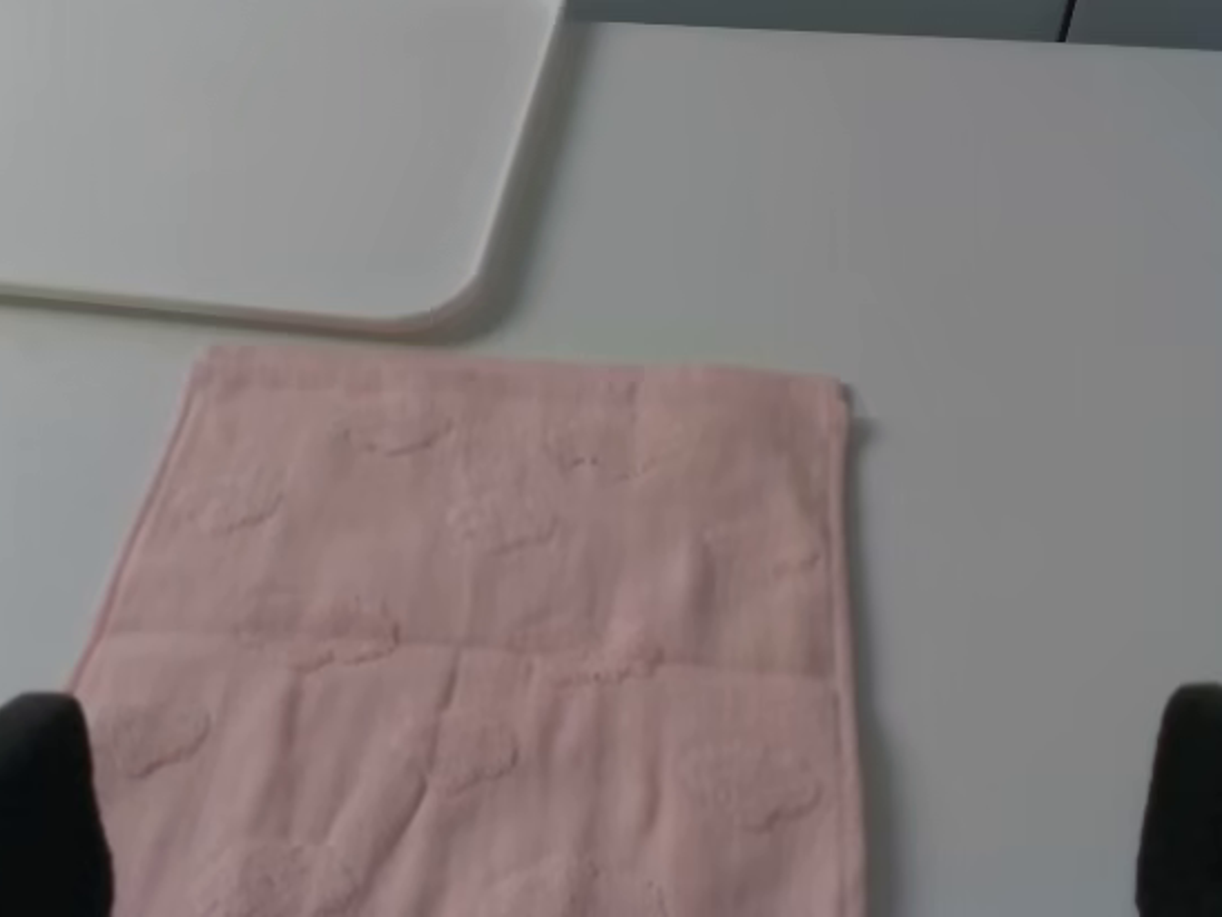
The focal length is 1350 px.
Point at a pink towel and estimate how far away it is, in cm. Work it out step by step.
Pixel: (467, 639)
Opposite edges: (97, 633), (848, 633)
Size in pixels = 848 − 97 = 751 px
Actual size ≈ 23.7 cm
Distance = focal length × actual size ÷ size in pixels = 1350 × 23.7 ÷ 751 = 42.6 cm
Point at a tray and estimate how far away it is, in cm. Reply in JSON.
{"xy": [228, 130], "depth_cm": 61.7}
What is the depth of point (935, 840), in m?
0.385
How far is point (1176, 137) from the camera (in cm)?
59.3
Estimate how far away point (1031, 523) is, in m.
0.457
